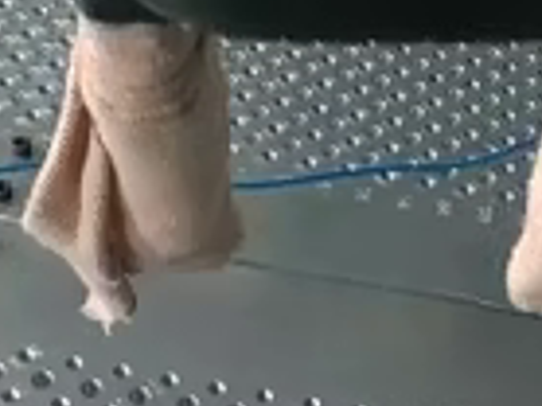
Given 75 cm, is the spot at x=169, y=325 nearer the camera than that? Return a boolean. True
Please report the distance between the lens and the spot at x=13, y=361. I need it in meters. About 0.495 m.
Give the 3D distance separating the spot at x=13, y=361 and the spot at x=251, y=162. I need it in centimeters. They're about 15.7 cm apart.
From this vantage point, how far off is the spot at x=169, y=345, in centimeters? Estimated at 50.6 cm.
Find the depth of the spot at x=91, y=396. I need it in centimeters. 49.1 cm, roughly.
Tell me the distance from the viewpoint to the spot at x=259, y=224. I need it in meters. Depth: 0.557 m.
